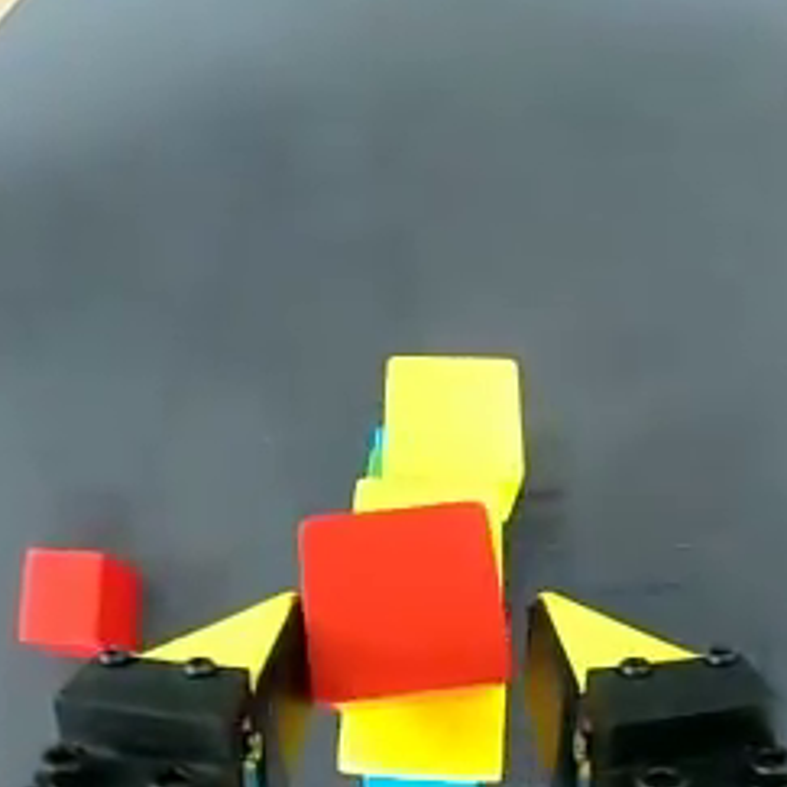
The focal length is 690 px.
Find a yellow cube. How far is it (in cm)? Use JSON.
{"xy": [455, 409], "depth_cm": 14.8}
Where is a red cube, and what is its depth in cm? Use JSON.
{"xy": [403, 607], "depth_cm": 9.7}
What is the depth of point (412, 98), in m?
0.34
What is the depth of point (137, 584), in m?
0.21
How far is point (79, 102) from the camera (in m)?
0.35
